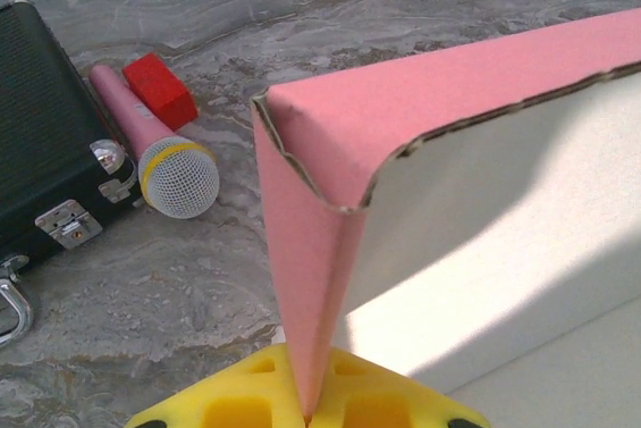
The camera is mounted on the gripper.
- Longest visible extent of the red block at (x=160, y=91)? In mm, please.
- approximately 68mm
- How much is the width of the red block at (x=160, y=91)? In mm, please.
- approximately 32mm
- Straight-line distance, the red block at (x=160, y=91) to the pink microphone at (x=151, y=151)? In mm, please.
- approximately 75mm
